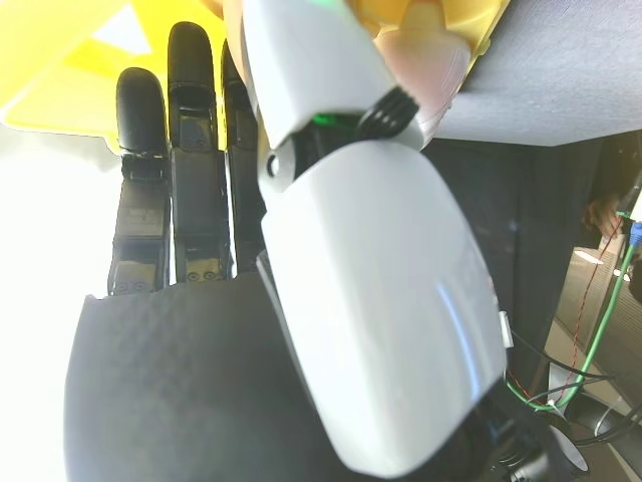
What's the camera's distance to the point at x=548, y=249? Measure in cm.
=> approx. 82.2 cm
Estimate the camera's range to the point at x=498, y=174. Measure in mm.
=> approx. 754 mm
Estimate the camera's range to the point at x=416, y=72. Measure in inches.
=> approx. 4.5 in
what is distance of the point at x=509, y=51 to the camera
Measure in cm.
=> approx. 18.8 cm
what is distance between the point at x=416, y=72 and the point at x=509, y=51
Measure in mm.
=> approx. 123 mm
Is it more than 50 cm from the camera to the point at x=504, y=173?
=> yes
